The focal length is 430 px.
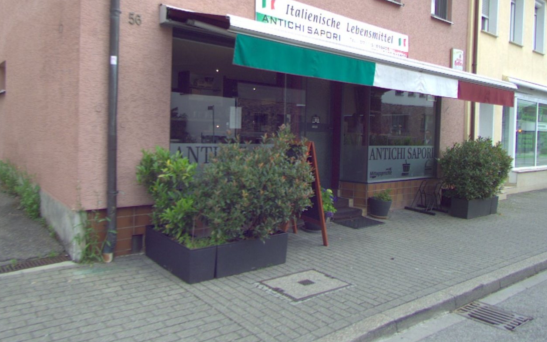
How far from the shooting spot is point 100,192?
4.49 metres

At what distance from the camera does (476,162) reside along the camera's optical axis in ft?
28.1

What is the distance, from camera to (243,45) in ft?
13.3

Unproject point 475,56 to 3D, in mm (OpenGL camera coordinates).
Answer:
(4600, 2553, -10463)

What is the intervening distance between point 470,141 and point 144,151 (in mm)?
6320

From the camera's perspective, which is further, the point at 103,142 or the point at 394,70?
the point at 394,70

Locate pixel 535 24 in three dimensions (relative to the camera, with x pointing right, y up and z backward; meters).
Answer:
(7.29, 4.00, -13.00)

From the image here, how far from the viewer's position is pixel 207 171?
431cm

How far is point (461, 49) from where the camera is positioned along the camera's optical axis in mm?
9963

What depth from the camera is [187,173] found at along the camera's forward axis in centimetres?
443

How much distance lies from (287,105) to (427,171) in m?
4.09

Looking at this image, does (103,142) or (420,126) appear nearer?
(103,142)

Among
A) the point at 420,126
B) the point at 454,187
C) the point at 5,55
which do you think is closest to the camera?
the point at 5,55

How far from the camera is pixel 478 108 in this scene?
10.6m

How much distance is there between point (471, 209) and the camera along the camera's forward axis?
27.8 ft

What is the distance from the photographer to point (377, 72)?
5619 mm

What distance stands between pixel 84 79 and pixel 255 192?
6.96 feet

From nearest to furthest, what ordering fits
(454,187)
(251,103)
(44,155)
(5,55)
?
(44,155)
(5,55)
(454,187)
(251,103)

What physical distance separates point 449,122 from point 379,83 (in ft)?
15.7

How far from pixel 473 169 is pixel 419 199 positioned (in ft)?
4.48

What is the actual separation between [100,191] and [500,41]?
35.2 ft

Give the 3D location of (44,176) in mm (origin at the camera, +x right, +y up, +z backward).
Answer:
(-3000, -78, -5349)
